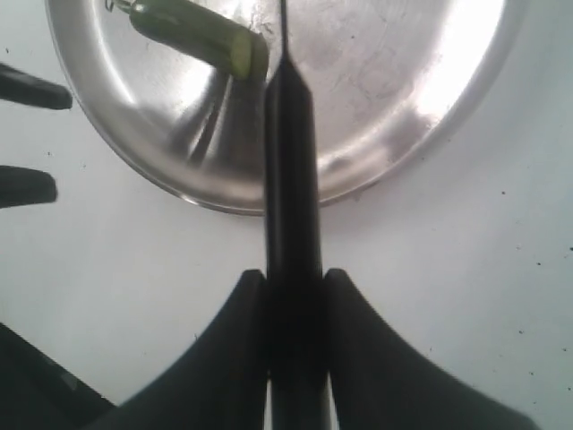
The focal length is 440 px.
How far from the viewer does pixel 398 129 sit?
236 millimetres

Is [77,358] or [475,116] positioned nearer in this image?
[475,116]

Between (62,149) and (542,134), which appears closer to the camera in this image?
(542,134)

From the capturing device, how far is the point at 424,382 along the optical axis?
0.217 ft

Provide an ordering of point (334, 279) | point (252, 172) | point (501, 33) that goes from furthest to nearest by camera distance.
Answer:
point (252, 172)
point (501, 33)
point (334, 279)

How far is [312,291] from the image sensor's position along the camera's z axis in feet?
0.340

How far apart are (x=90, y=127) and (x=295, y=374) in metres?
0.257

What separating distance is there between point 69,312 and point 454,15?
318 mm

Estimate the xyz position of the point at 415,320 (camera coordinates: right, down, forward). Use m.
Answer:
(0.073, 0.071, 0.250)

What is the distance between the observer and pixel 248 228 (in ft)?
0.901

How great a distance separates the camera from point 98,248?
1.022 feet

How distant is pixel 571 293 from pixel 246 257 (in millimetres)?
178

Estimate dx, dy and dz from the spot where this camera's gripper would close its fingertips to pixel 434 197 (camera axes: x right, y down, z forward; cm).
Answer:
(7.9, -3.2, 11.9)

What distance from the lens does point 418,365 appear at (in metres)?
0.071

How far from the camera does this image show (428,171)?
0.239 m

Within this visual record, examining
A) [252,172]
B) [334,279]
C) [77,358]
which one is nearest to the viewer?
[334,279]

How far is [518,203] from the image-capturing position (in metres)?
0.228

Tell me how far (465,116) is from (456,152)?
19mm

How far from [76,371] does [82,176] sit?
14.7 cm

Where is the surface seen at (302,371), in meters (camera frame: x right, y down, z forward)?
(0.004, 0.040, 0.100)

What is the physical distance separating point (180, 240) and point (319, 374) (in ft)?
0.757

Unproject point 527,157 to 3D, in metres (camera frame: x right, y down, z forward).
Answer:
(0.122, -0.019, 0.224)

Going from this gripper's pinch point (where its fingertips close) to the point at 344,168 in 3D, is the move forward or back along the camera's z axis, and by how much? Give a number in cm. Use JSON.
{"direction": "forward", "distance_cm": 12.4}

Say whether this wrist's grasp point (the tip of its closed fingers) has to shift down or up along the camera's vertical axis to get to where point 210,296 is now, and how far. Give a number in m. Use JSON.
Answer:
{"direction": "down", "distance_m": 0.033}

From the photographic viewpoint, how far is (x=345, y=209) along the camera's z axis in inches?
10.04

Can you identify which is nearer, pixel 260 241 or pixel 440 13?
pixel 440 13

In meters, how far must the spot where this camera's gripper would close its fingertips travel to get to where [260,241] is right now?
0.154
